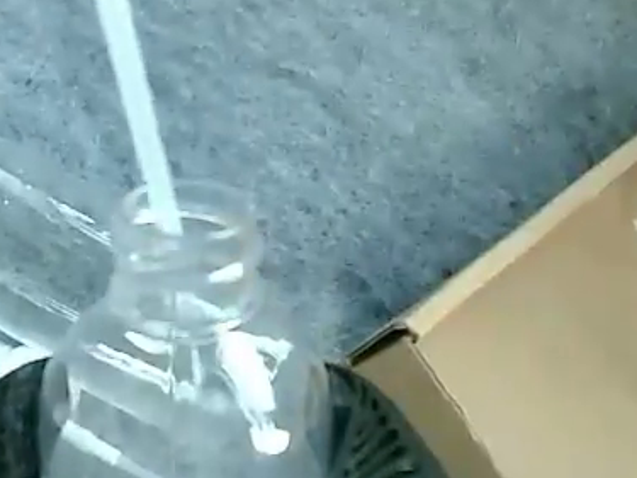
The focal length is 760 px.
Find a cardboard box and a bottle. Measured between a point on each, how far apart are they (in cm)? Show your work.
Cardboard box: at (564, 373), depth: about 21.8 cm
Bottle: at (133, 388), depth: about 11.4 cm
Offset across the image: about 11.3 cm
Depth offset = 21.8 - 11.4 = 10.4 cm
Total distance = sqrt(offset across the image^2 + depth offset^2) = sqrt(11.3^2 + 10.4^2) = 15.4 cm
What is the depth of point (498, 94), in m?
0.25
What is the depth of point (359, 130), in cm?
23.6
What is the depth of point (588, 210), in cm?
23.8
